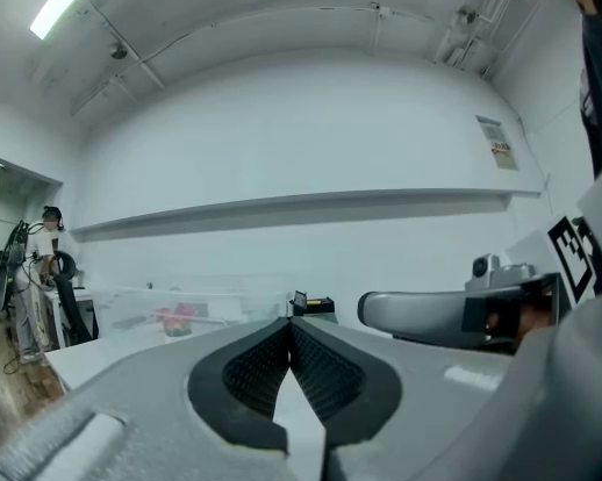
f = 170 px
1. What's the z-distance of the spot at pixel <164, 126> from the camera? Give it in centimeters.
about 121.3 centimeters
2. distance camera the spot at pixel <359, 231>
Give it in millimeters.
about 1139 millimeters
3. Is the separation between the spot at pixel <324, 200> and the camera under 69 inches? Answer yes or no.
yes
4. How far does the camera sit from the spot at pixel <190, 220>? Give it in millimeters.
about 1247 millimeters
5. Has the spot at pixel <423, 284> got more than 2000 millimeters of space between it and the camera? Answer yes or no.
no
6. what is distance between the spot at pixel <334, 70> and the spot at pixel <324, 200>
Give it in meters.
about 1.226 meters
